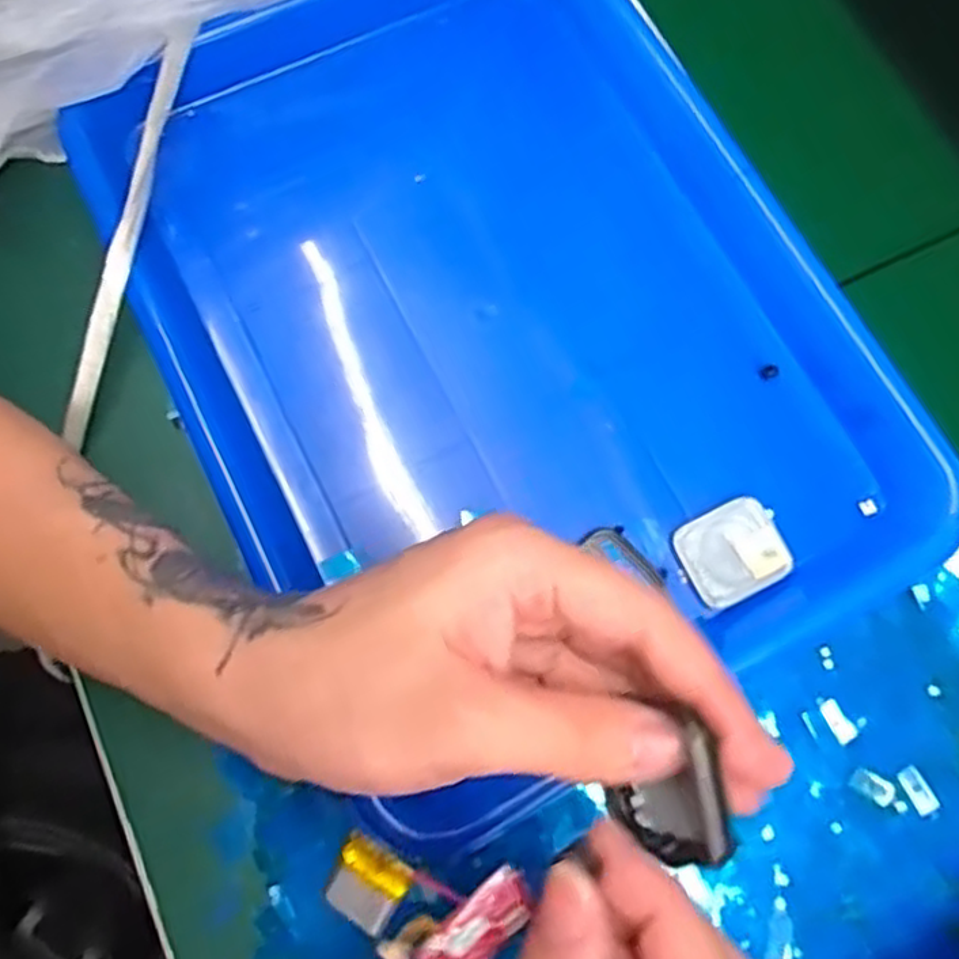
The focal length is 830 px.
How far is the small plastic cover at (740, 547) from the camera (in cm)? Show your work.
Edge pixels: (685, 576), (777, 527)
Real size ≈ 4.0 cm
Size in the image = sqrt((777 - 685)^2 + (576 - 527)^2) = 104 px
Distance = focal length * real size / size in the image = 830 * 4.0 / 104 = 31.9 cm
